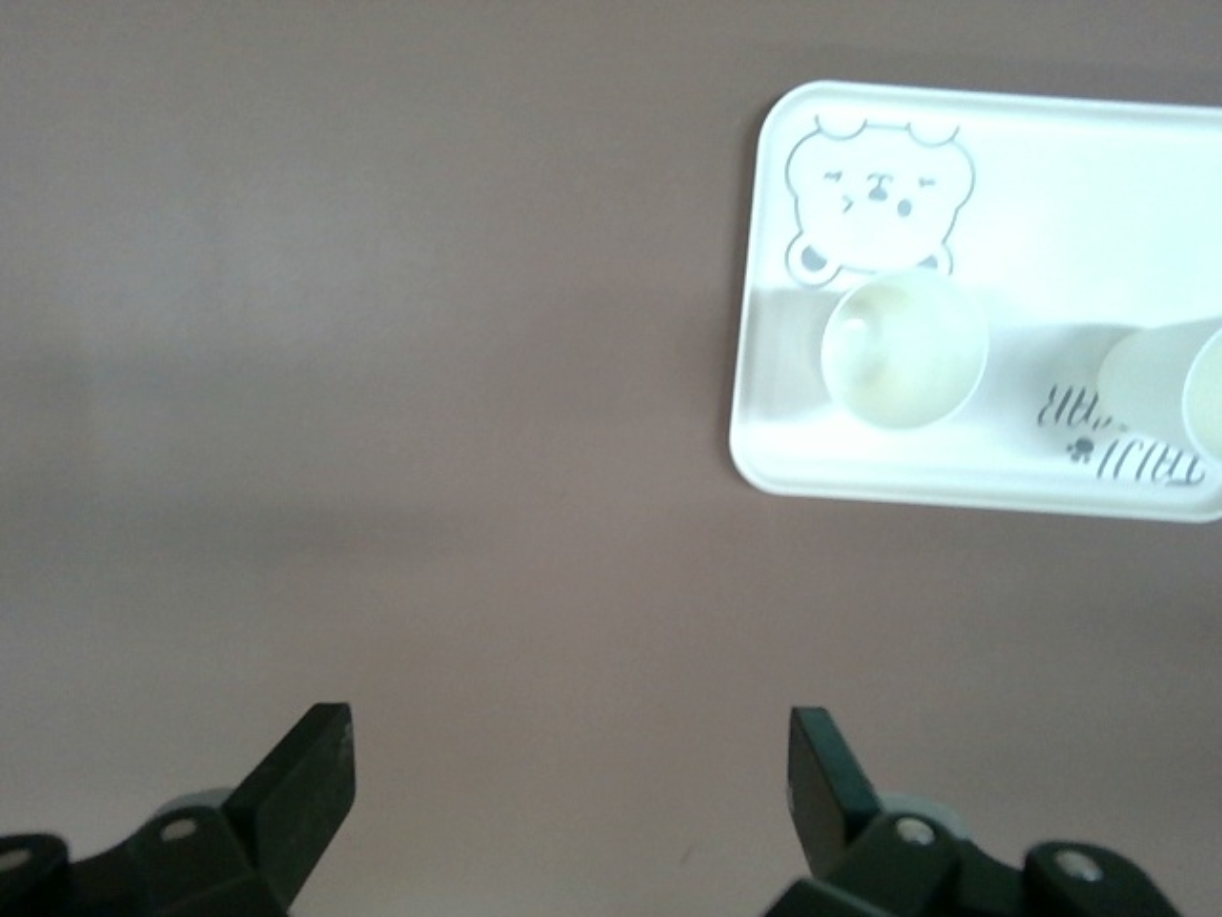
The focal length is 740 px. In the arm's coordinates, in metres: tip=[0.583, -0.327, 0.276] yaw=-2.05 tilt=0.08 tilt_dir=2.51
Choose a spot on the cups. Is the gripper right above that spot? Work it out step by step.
Cups: pixel (904, 354)
Going straight down, the gripper lands at: (605, 491)
Offset right in the picture: about 0.167 m
Offset up in the picture: about 0.078 m
Picture right, in the arm's axes = (cos(yaw), sin(yaw)) = (cos(-2.05), sin(-2.05)) = (-0.461, -0.887)
Picture up, in the arm's axes = (-sin(yaw), cos(yaw)) = (0.887, -0.461)
Move = offset right * picture right + offset up * picture up = 0.167 * (-0.461, -0.887) + 0.078 * (0.887, -0.461) = (-0.008, -0.184) m
Goal = tip + move = (0.583, -0.327) + (-0.008, -0.184) = (0.575, -0.511) m
Length of the move = sqrt((-0.008)^2 + (-0.184)^2) = 0.184 m
Lined up (within 0.02 m)? 0.184 >= 0.02, so no
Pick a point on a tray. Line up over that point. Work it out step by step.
Tray: pixel (1070, 191)
Going straight down, the gripper lands at: (605, 491)
Offset right in the picture: about 0.257 m
Offset up in the picture: about 0.164 m
Picture right, in the arm's axes = (cos(yaw), sin(yaw)) = (cos(-2.05), sin(-2.05)) = (-0.461, -0.887)
Picture up, in the arm's axes = (-sin(yaw), cos(yaw)) = (0.887, -0.461)
Move = offset right * picture right + offset up * picture up = 0.257 * (-0.461, -0.887) + 0.164 * (0.887, -0.461) = (0.027, -0.304) m
Goal = tip + move = (0.583, -0.327) + (0.027, -0.304) = (0.610, -0.631) m
Length of the move = sqrt(0.027^2 + (-0.304)^2) = 0.305 m
Lined up before the move (within 0.02 m)? 0.305 >= 0.02, so no
